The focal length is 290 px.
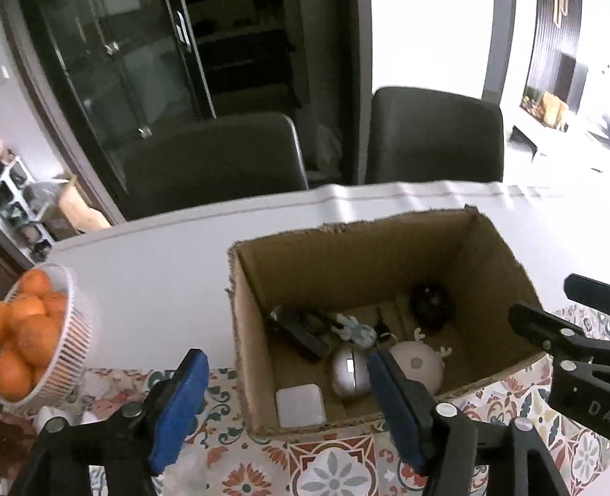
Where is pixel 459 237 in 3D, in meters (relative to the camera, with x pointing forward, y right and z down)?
(0.263, 0.158, -0.014)

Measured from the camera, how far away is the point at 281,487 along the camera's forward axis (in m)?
0.219

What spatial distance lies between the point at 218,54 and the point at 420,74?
7.288 ft

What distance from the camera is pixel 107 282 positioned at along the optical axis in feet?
1.344

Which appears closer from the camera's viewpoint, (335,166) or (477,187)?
(477,187)

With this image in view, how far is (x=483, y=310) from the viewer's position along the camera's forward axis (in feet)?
0.821

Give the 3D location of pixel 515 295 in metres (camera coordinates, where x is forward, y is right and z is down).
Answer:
(0.200, 0.185, 0.035)

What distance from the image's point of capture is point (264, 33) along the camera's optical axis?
7.364 feet

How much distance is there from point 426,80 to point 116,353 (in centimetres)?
146.8

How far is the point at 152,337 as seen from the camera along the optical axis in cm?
34.1

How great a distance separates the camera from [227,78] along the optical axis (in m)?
2.569

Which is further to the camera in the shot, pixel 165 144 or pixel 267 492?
pixel 165 144

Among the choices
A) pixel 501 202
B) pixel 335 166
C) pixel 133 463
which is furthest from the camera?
pixel 335 166

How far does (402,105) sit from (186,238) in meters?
0.550

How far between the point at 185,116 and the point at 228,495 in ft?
4.784

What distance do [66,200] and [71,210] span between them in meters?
0.080

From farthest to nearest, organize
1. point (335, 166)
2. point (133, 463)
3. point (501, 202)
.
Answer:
point (335, 166) > point (501, 202) > point (133, 463)

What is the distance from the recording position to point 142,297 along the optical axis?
0.384 m

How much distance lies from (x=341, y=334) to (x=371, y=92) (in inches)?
46.17

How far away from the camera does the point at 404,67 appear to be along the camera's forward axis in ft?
3.429

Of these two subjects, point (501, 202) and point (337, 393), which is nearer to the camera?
point (337, 393)

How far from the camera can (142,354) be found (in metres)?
0.324

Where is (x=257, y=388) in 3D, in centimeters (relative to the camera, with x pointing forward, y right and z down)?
(18.5, -3.3, 10.0)
